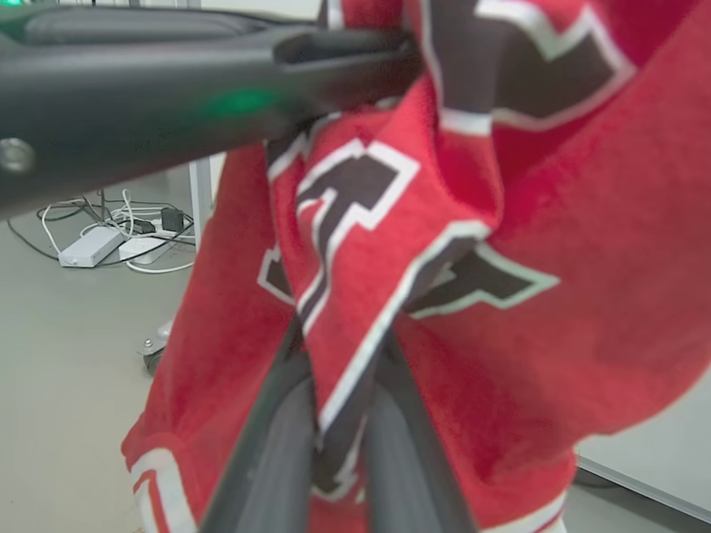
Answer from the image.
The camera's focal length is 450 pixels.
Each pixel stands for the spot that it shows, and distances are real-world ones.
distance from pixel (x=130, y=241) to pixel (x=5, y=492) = 0.745 meters
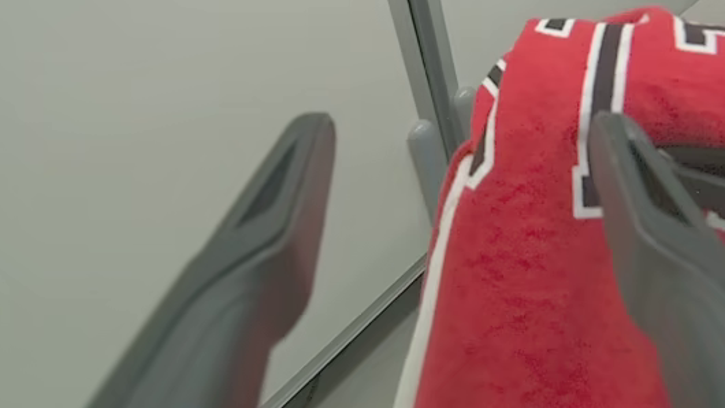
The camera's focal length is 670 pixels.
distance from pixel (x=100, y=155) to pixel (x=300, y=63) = 0.183 meters
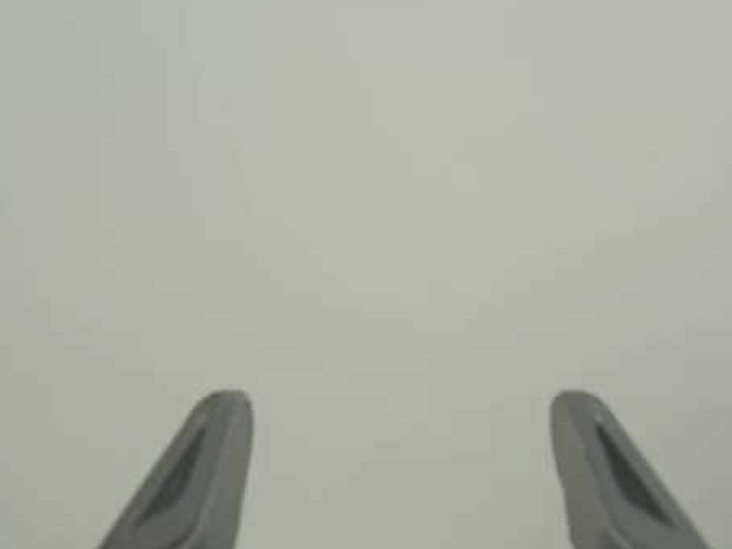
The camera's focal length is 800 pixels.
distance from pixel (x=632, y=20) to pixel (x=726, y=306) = 0.260 meters
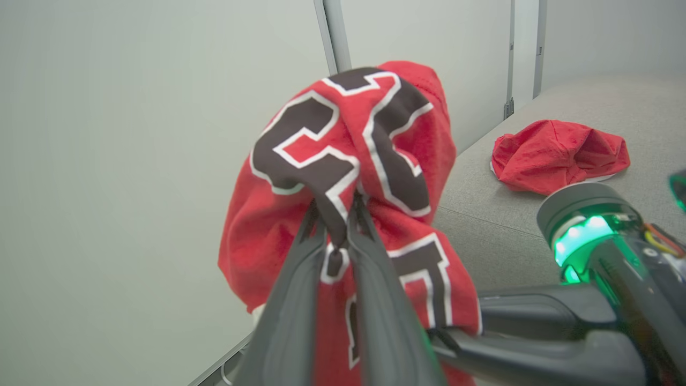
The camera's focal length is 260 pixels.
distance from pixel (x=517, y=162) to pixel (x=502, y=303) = 0.388 meters
